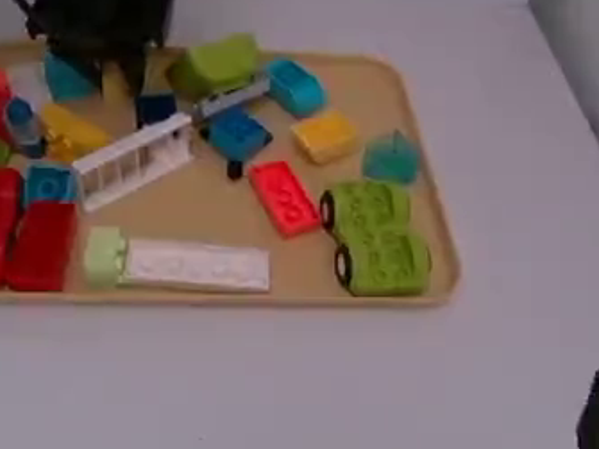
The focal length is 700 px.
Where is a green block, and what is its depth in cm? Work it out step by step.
Pixel: (104, 258)
Endpoints: (105, 228), (105, 285)
Size in pixels = 285 - 228 = 57 px
True size: about 3.7 cm
Distance = focal length * true size / size in pixels = 700 * 3.7 / 57 = 45.4 cm
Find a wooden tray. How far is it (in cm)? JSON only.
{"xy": [215, 210], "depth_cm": 52.3}
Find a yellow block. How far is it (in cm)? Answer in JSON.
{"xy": [326, 136], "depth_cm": 56.2}
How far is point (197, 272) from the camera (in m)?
0.470
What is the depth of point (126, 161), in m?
0.520
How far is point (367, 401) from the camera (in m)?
0.433
